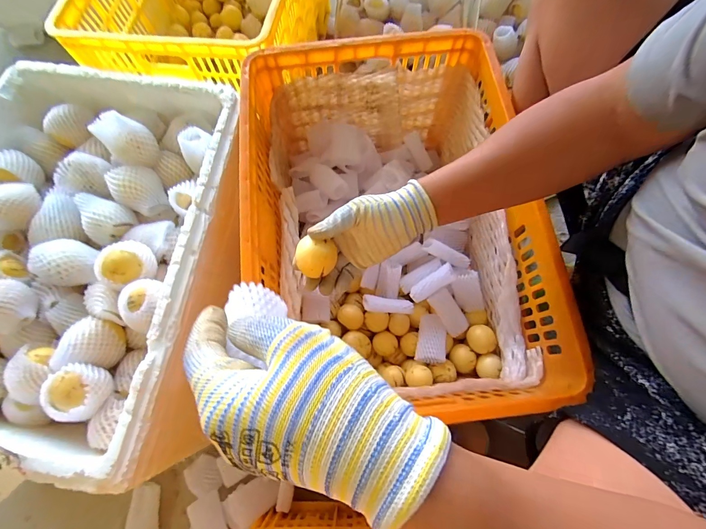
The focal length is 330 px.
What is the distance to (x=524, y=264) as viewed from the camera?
0.51m

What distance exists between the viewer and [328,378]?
14.4 centimetres

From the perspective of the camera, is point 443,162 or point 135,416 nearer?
point 135,416

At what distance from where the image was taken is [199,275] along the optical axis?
0.49 metres

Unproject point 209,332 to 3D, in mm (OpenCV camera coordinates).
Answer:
(-83, 39, 192)

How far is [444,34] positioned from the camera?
0.56m

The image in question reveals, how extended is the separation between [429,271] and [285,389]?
499 mm

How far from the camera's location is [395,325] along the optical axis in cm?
64.8

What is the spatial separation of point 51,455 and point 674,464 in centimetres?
63.2

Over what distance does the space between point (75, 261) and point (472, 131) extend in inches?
26.15

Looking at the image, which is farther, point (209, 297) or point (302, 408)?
point (209, 297)

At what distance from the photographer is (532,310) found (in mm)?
498

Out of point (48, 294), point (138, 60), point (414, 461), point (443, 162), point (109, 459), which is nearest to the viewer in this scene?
point (414, 461)

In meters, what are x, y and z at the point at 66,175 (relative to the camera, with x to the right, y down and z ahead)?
(-0.465, -0.145, 0.535)

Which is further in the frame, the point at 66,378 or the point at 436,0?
the point at 436,0

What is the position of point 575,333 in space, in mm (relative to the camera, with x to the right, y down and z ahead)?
(274, 85, 407)

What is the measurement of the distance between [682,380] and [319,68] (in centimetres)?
63.7

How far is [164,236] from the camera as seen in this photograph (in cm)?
51.6

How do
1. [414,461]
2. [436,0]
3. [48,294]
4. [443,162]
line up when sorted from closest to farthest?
1. [414,461]
2. [48,294]
3. [443,162]
4. [436,0]

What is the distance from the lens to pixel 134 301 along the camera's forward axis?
0.43 metres

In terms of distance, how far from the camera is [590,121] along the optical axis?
12.46 inches

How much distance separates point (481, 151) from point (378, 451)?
1.123ft

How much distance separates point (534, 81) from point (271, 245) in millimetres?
467
